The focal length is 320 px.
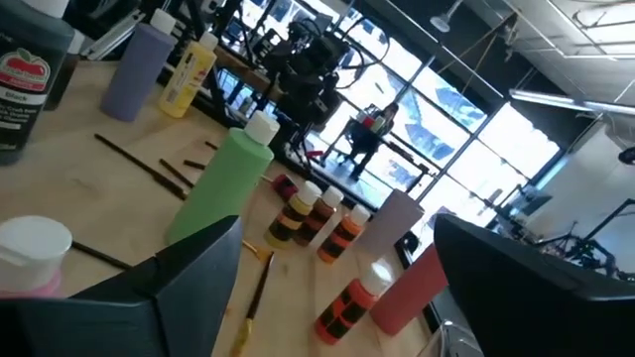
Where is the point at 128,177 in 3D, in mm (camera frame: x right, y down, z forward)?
(-219, 2, 374)

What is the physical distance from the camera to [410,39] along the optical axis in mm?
4492

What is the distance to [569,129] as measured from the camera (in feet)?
15.26

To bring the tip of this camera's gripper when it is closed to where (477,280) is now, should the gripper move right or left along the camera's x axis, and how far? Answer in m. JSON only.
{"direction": "right", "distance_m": 0.033}

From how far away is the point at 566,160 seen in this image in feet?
14.38

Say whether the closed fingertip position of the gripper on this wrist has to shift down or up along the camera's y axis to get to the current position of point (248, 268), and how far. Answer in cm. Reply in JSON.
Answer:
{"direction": "down", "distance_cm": 9.0}

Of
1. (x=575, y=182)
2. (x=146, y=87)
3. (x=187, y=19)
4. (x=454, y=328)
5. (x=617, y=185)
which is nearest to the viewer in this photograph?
(x=454, y=328)

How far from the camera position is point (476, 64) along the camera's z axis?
4.51 meters

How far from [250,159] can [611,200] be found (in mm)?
4770

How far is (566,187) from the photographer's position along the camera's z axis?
13.333 ft

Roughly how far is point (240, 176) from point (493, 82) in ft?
16.89

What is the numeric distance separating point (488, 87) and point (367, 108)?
1745 millimetres

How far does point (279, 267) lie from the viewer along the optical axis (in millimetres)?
413

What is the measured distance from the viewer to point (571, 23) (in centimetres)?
348.0

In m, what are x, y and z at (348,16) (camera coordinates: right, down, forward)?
(0.456, -2.222, 4.484)

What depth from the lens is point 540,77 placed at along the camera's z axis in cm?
451.9

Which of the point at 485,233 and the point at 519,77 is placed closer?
the point at 485,233

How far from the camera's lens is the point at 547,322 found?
65mm

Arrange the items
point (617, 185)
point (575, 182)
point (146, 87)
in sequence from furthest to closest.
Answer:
point (575, 182)
point (617, 185)
point (146, 87)

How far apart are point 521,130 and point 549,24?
1458 millimetres

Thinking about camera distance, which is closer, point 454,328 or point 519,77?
point 454,328

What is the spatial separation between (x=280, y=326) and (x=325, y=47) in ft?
1.50

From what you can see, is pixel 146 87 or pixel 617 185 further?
pixel 617 185

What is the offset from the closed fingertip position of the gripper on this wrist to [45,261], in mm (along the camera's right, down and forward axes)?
(-126, 18, 26)

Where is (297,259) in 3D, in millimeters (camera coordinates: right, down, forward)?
(-27, 118, 454)

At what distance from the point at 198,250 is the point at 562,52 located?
17.099 feet

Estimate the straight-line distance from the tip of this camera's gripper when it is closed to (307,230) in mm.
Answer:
384
